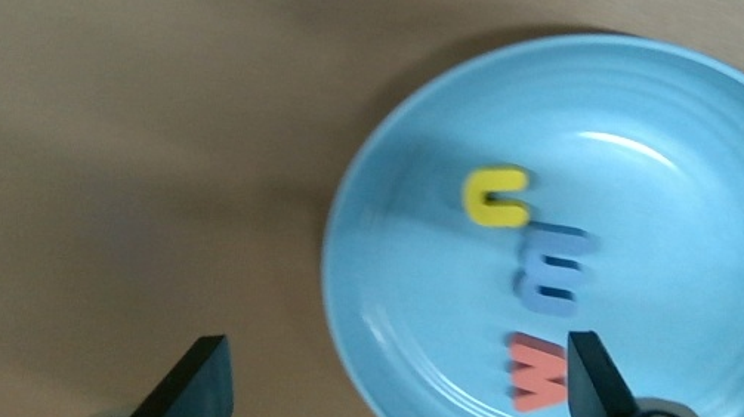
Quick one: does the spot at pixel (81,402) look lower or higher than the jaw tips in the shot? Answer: Lower
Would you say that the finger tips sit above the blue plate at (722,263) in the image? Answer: No
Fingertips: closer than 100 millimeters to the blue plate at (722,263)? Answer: No
